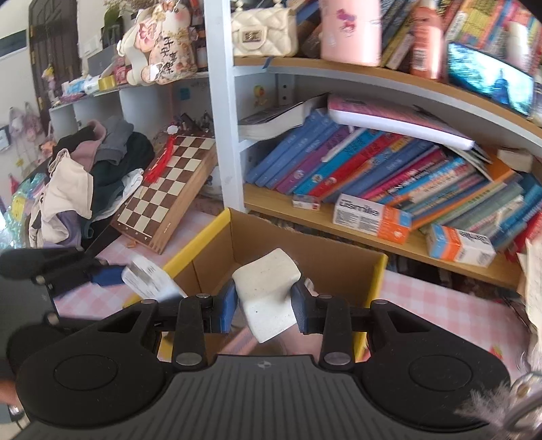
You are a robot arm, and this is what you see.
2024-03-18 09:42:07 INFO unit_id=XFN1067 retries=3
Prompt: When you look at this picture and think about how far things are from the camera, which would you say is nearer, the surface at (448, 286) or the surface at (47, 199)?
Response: the surface at (47, 199)

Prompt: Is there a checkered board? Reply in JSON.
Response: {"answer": "yes"}

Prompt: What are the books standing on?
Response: A wooden shelf

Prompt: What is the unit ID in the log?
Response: The unit ID is XFN1067.

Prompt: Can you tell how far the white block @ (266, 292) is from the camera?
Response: 132 mm

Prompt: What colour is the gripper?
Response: Black

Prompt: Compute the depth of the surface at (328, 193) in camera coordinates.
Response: 479 mm

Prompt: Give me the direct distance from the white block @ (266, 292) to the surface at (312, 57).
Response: 394 mm

